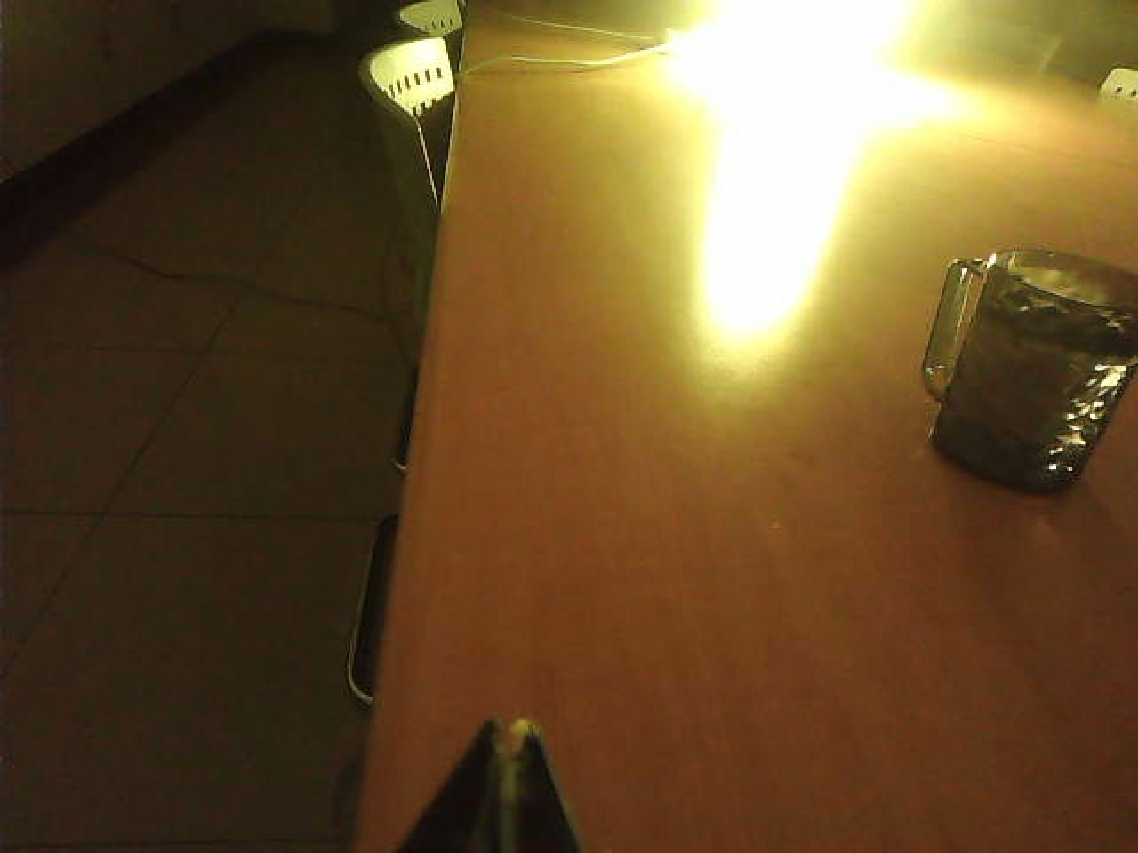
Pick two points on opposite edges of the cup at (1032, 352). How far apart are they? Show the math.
Real size ~ 12.4 cm
Edges: (998, 480), (1059, 252)
Size in the image = sqrt((1059 - 998)**2 + (480 - 252)**2) = 236 px
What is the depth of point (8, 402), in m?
1.741
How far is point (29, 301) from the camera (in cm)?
213.5
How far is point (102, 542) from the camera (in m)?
1.417
